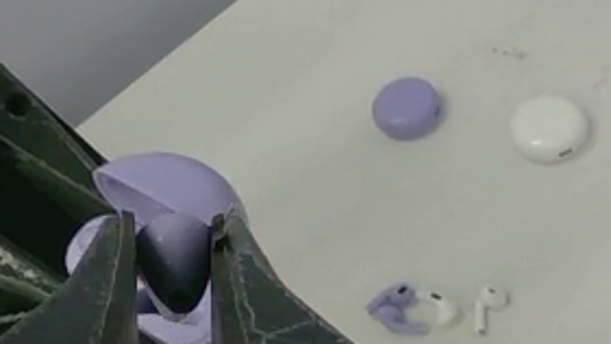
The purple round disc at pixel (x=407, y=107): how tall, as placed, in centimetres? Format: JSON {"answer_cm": 1.9}
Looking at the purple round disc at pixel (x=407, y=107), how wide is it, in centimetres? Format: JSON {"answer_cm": 4.9}
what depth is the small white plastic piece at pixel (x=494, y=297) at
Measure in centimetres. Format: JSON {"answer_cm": 51.3}
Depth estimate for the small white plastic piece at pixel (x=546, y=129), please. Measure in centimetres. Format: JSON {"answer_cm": 56.0}
